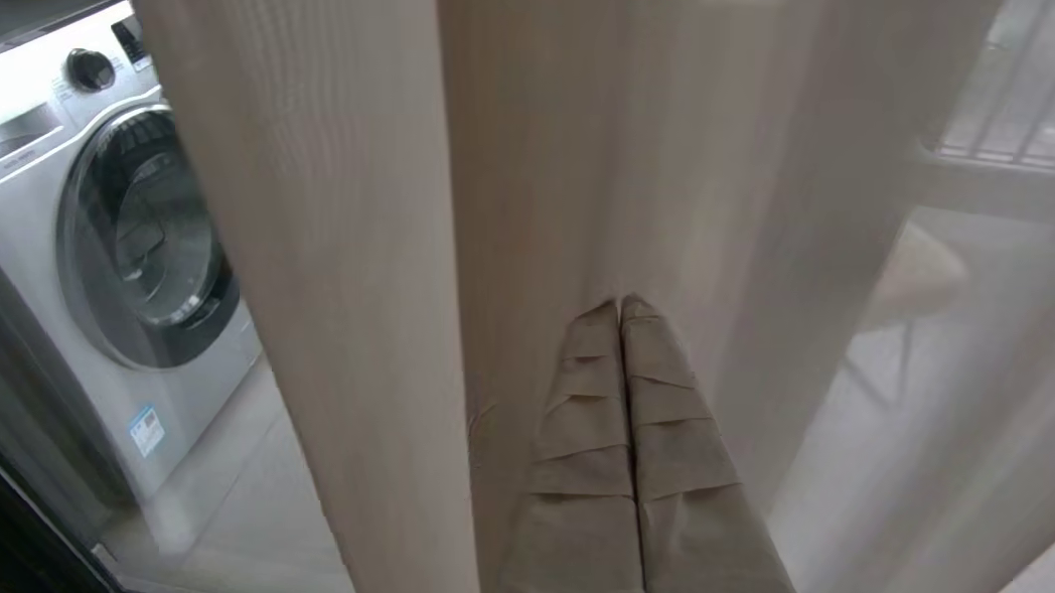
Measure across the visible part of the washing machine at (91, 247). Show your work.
Actual span ~ 77.1 cm
Edges: (9, 46), (178, 462)
Span in the image = sqrt((178 - 9)**2 + (462 - 46)**2) = 449 px
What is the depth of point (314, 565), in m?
1.22
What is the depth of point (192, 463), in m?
1.36
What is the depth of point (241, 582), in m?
1.19
